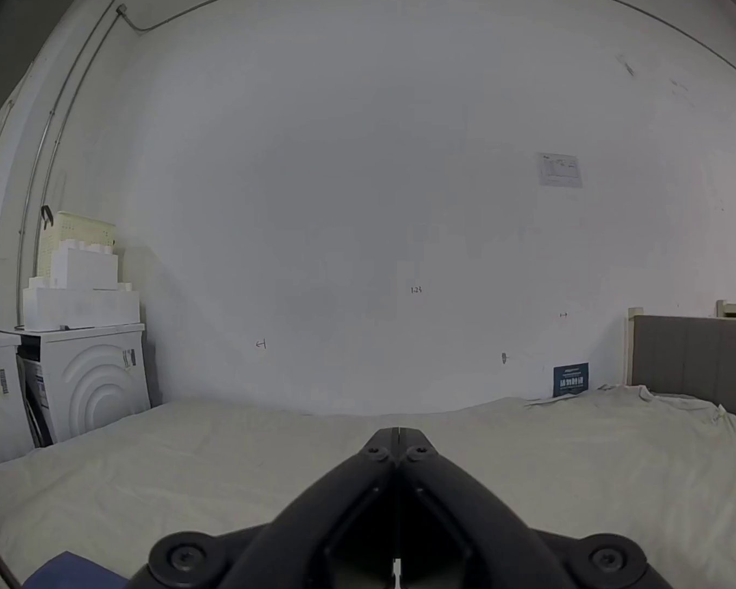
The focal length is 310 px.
Prompt: Compute the depth of pixel [448, 37] in camera coordinates. Use centimeters. A rough figure will do. Just the number.
Response: 118

Prompt: Along the optical axis, what's the offset from pixel [601, 417] to pixel [658, 201] (centimeters)? A rough figure will do. Just the number.
Response: 31

Prompt: What is the distance between the camera and pixel [556, 70] (centimeters)? A rough figure will do. Just the number.
Response: 111

Prompt: Tell me how far it is between pixel [556, 70] and pixel [658, 201]. Use centimeters. A rough figure will do. Just the number.
Response: 87

Prompt: From where this photo was taken, how far away is pixel [516, 411] (centimeters)? A rough figure will do. Just the number.
Response: 95

